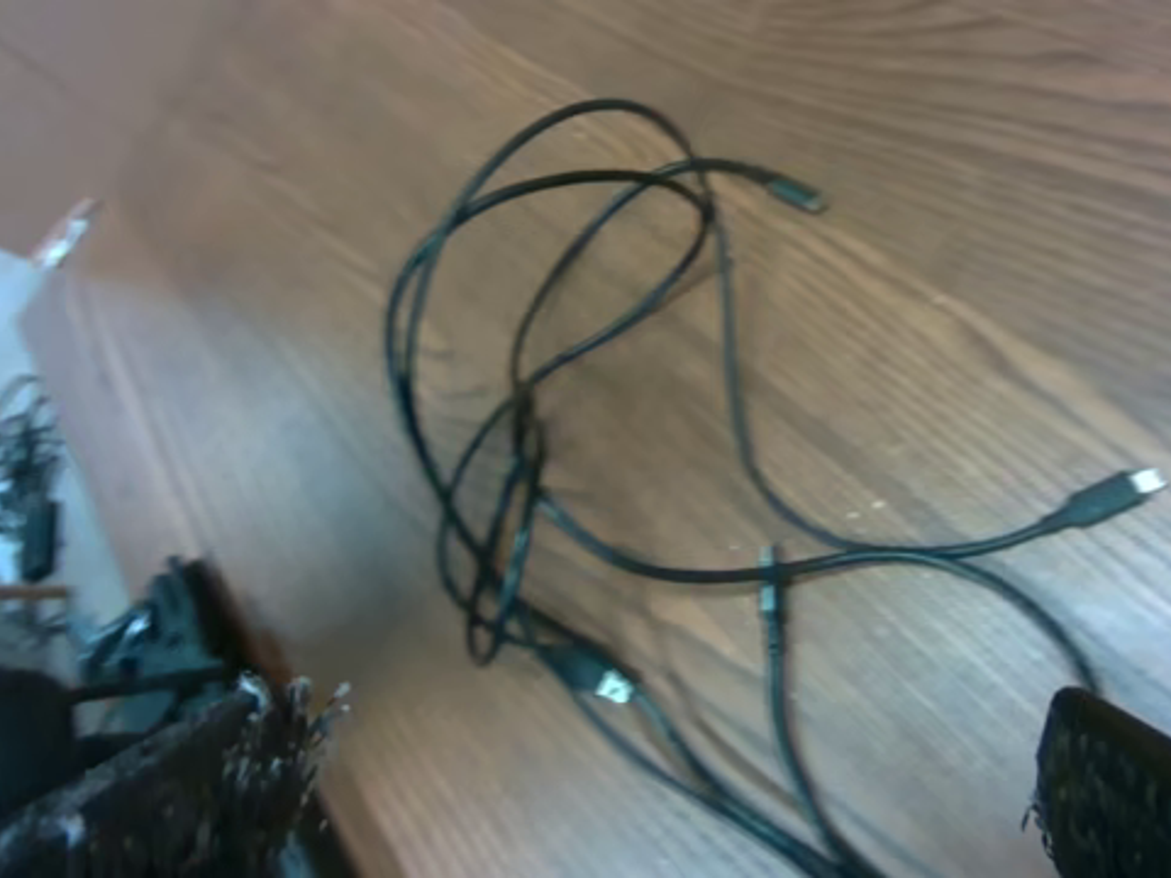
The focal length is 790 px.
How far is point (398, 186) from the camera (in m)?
0.508
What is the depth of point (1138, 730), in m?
0.079
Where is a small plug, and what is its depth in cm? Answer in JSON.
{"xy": [1125, 488], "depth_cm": 27.4}
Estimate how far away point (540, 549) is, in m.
0.376
